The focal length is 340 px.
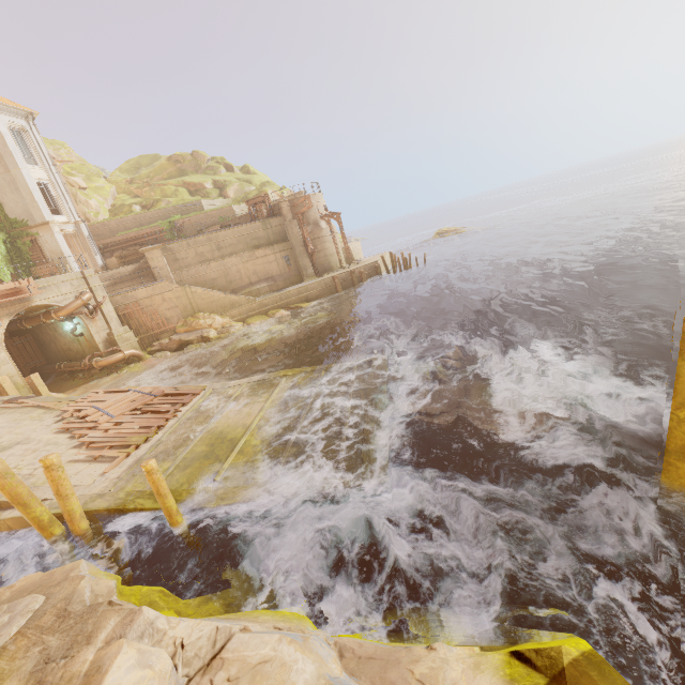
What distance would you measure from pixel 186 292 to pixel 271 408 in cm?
1676

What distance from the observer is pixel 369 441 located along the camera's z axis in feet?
27.7

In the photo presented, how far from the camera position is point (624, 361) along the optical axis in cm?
1008

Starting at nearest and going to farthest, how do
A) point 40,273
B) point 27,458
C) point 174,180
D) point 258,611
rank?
point 258,611
point 27,458
point 40,273
point 174,180

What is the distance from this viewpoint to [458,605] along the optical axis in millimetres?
5238

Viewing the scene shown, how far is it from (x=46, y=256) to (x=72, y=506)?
92.6ft

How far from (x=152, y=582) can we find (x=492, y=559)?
6.82m

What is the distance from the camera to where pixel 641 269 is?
17109 mm

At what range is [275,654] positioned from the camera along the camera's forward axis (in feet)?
11.2

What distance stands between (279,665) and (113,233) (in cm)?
3824

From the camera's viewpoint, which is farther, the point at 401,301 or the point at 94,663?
the point at 401,301

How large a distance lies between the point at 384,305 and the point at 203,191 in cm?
2924

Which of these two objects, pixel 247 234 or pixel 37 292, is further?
pixel 247 234

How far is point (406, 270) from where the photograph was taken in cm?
3094

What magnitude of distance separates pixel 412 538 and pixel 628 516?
3673 mm

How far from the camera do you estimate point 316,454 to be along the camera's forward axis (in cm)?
847

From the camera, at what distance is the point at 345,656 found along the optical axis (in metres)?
3.67

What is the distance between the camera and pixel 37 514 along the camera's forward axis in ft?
25.4

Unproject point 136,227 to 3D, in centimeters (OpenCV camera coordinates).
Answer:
(-1980, -1105, 3291)

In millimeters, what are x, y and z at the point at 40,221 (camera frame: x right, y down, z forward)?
(-23312, -9366, 26406)

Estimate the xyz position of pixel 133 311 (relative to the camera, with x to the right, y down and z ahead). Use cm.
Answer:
(-1418, -207, 2320)

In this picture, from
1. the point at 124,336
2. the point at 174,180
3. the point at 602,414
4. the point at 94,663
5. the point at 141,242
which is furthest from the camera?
the point at 174,180

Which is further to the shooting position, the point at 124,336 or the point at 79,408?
the point at 124,336
